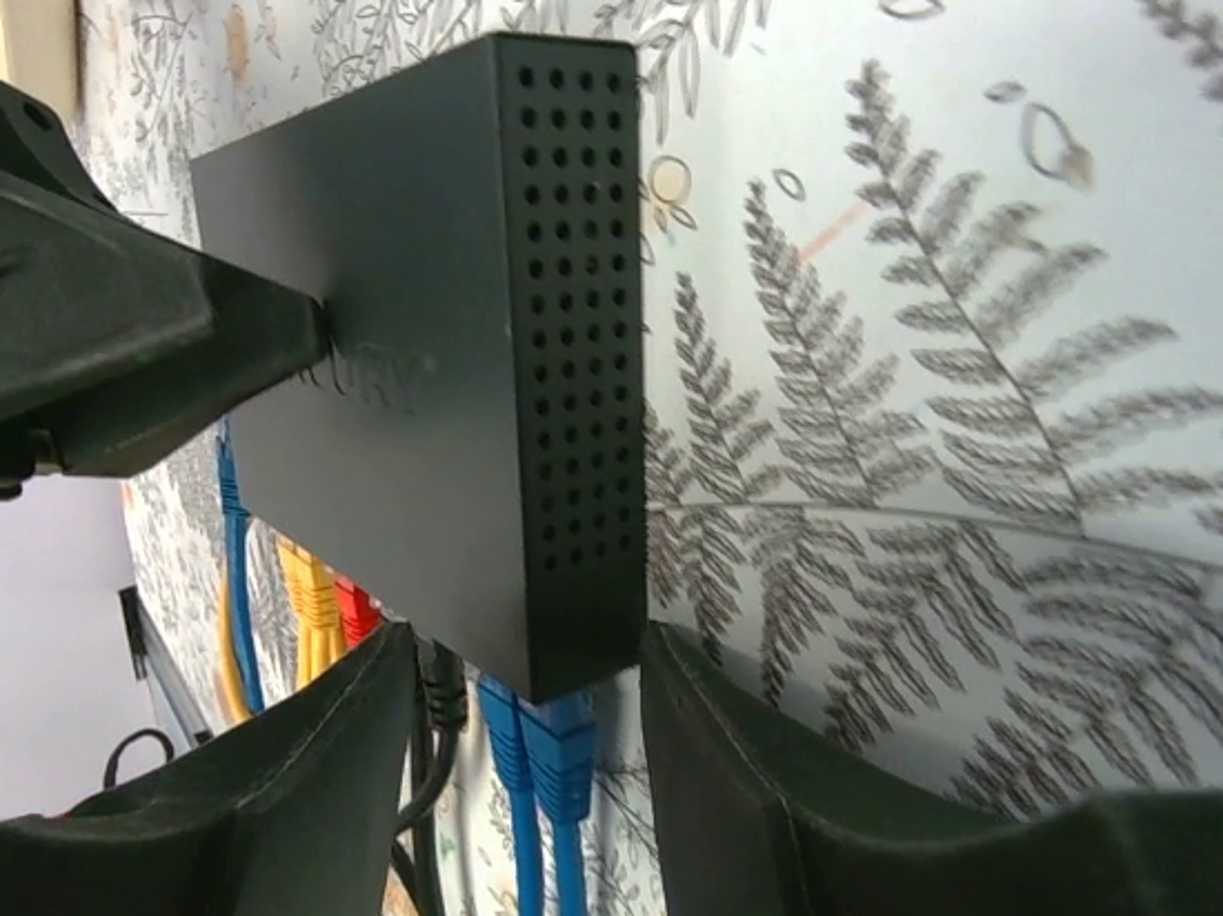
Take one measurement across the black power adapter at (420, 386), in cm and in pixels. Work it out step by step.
Actual size ≈ 9.9 cm
Opposite edges: (414, 67), (425, 631)
Size in the image = √((425 - 414)² + (631 - 67)²) = 564 px
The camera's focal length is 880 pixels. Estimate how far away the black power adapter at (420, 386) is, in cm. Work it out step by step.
Distance = focal length × actual size / size in the image = 880 × 9.9 / 564 = 15.4 cm
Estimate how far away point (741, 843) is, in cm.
7.8
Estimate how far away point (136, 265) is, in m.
0.15
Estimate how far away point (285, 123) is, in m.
0.17
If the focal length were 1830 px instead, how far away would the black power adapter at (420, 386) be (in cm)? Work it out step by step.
Distance = focal length × actual size / size in the image = 1830 × 9.9 / 564 = 32.1 cm
